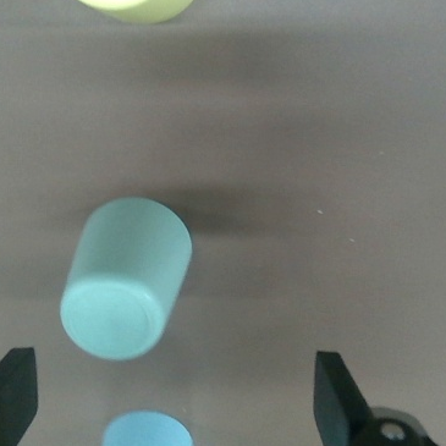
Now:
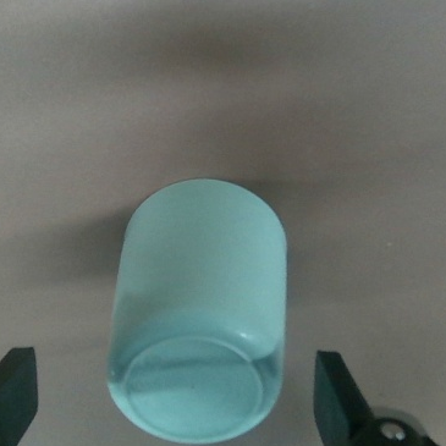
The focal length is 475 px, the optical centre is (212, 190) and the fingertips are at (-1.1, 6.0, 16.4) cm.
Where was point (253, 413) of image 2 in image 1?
[144, 343]
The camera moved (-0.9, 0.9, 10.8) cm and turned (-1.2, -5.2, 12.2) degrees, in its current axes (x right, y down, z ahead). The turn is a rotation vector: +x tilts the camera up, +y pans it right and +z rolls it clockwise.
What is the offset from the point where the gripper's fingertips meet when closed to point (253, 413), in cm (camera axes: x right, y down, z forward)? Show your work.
Match in image 1: (144, 343)
Lens distortion: small
Without the rotation = (144, 343) rotated by (1.2, 5.2, -12.2) degrees = (220, 338)
Shift in y = 338 - 413 = -75 px
Pixels from centre = 338 - 190 = 148 px
Depth = (focal length * move down - pixels from centre * move ahead) / shift = (475 * 0.9 - 148 * 10.8) / (-75) = (427.5 - 1598.4) / (-75) = -1170.9 / (-75) = 15.6 cm
Right of the camera = (x - centre x) * depth / focal length = (253 - 212) * 15.6 / 475 = 1.3 cm
Down from the camera = (y - centre y) * depth / focal length = (413 - 190) * 15.6 / 475 = 7.3 cm
Offset = (right, down, depth) - fingertips = (1.3, 7.3, 15.6) - (-1.1, 6.0, 16.4) = (2.4, 1.3, -0.8) cm
Would the fingertips close on that exact spot? maybe
